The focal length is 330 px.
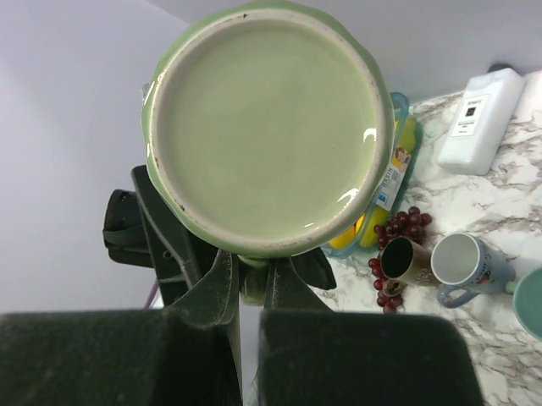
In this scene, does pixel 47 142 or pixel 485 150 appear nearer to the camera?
pixel 485 150

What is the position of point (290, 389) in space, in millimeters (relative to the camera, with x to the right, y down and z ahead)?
(2, 16, 29)

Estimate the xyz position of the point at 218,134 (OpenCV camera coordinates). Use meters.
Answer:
(-0.016, -0.021, 0.098)

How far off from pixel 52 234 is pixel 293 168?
0.81m

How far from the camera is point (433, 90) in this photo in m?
0.68

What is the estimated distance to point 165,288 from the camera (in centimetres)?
21.6

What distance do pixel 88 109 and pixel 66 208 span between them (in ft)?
0.74

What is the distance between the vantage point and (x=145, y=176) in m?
0.21

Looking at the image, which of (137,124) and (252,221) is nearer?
(252,221)

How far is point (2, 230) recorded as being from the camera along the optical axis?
27.55 inches

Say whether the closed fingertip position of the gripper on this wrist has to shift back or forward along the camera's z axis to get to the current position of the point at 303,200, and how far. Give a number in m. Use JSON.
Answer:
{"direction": "back", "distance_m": 0.050}

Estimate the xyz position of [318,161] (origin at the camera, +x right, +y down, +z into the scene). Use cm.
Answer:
(1.3, -1.3, 9.8)

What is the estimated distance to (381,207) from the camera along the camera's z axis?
2.084 feet

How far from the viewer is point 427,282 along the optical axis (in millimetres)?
501

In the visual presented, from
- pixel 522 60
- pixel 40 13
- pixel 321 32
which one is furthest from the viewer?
pixel 40 13

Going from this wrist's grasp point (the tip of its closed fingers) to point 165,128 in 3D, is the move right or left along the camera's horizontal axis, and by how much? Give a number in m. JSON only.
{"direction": "left", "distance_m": 0.026}

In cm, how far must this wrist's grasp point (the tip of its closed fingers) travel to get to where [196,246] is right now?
5.1

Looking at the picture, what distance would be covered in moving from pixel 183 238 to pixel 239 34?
0.396 ft

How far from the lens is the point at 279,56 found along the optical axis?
0.309 feet

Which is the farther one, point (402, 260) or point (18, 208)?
point (18, 208)

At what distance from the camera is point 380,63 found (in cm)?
67.1

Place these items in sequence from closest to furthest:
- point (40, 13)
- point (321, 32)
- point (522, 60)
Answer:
1. point (321, 32)
2. point (522, 60)
3. point (40, 13)

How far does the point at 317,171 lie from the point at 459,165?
1.700ft

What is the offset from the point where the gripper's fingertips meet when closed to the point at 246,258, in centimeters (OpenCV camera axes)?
(-0.3, -0.1, -3.4)

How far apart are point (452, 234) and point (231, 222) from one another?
41.4 cm

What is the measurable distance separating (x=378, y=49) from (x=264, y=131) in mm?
630

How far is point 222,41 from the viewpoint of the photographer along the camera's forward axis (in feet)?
0.31
